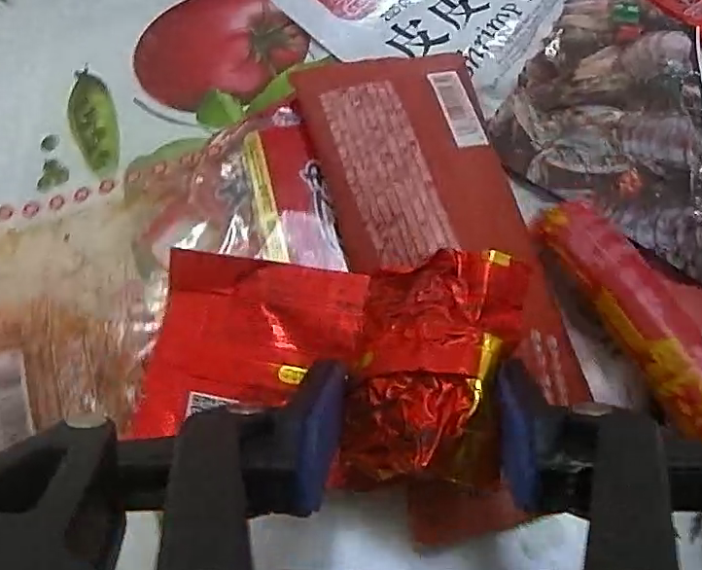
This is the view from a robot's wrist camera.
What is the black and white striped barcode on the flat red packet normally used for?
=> It is normally scanned to identify the product, such as at a shop checkout.
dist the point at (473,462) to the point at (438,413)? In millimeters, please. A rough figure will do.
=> 13
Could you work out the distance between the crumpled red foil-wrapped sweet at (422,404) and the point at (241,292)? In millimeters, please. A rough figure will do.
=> 57
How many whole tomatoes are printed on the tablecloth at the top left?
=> One
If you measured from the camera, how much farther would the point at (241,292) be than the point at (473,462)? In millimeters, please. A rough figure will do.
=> 34
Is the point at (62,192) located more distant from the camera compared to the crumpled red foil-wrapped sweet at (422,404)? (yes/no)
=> Yes.
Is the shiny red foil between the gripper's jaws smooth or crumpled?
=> The foil between the jaws is crumpled.
